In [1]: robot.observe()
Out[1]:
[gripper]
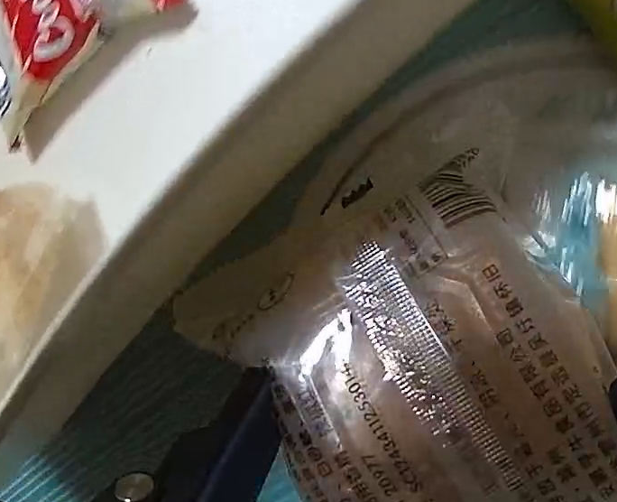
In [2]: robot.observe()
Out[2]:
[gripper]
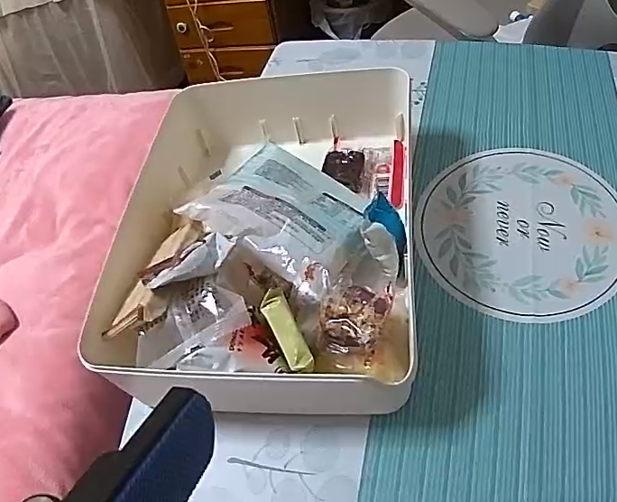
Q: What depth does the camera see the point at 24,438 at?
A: 596 millimetres
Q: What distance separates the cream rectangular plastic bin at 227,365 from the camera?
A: 384 millimetres
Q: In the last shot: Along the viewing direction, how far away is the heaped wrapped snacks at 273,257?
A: 434 millimetres
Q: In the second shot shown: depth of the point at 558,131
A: 546 millimetres
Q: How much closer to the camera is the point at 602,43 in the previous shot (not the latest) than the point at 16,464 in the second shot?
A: 441 millimetres
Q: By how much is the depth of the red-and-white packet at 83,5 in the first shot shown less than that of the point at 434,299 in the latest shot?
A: 300 millimetres
